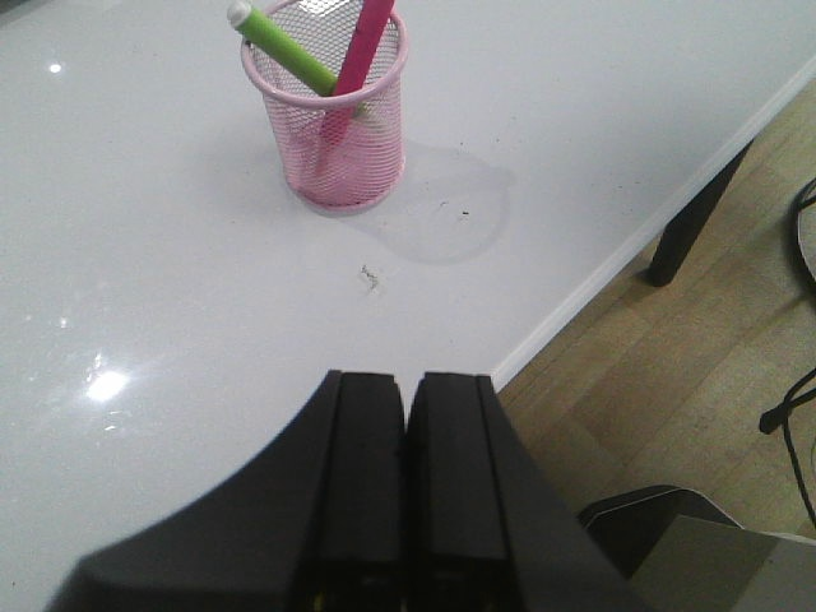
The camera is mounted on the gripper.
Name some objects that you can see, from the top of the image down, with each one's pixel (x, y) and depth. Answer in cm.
pink marker: [372, 19]; 33.5 cm
green marker: [255, 26]; 32.1 cm
pink mesh pen holder: [341, 153]; 35.4 cm

